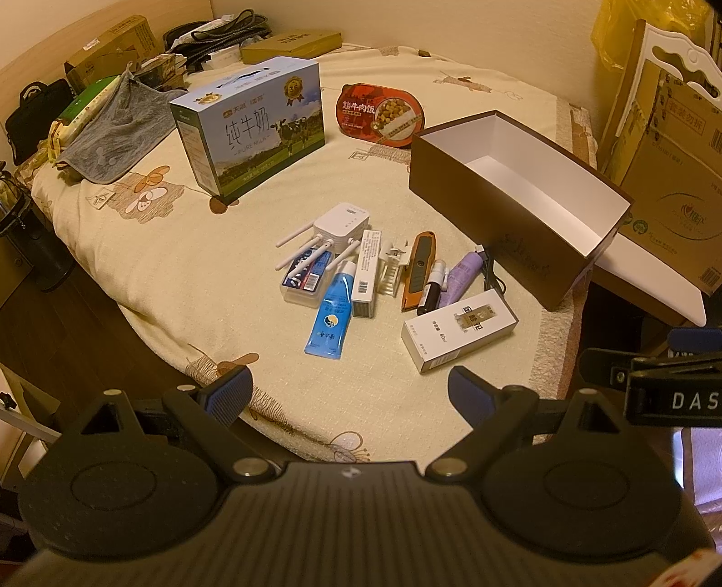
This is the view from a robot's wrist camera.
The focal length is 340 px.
Operator: closer one? the white-and-gold carton @ [459, 330] / the blue milk carton box @ [252, 130]
Tell me briefly.
Robot: The white-and-gold carton is closer.
Operator: Tell me how far it is between the red food tray @ [381, 114] and the orange utility knife @ [418, 271]. Tell me briefly.
Robot: roughly 41.3 cm
Operator: From this vantage point, how far off is the purple bottle @ [461, 278]? Tell me briefly.
Robot: 47.1 cm or so.
Operator: Camera-to-narrow white carton @ [364, 273] range? Tell me briefly.
Robot: Roughly 45.3 cm.
Operator: What's the camera depth reading for the white router @ [339, 226]? Tell me briefly.
Robot: I'd estimate 50.0 cm.
Operator: is point [588, 422] closer than 3 cm to the camera
Robot: No.
